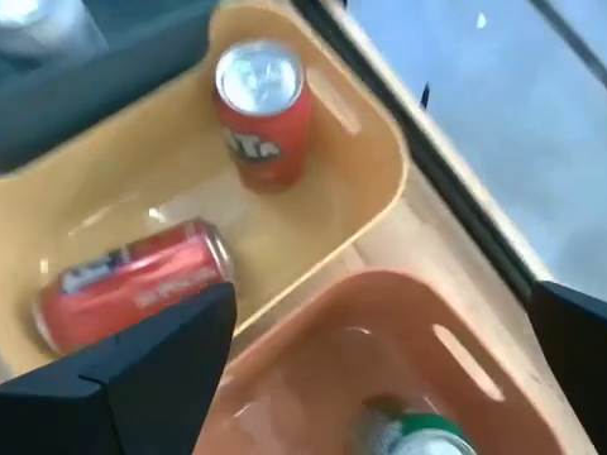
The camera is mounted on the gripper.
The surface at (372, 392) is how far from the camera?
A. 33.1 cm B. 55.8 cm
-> A
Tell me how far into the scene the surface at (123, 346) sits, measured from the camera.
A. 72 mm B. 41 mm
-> A
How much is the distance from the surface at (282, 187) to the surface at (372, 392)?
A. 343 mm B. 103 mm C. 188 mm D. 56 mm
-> C
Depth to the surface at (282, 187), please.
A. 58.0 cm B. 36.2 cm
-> B
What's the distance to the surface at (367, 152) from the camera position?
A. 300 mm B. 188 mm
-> A
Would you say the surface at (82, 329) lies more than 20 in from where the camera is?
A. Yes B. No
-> B
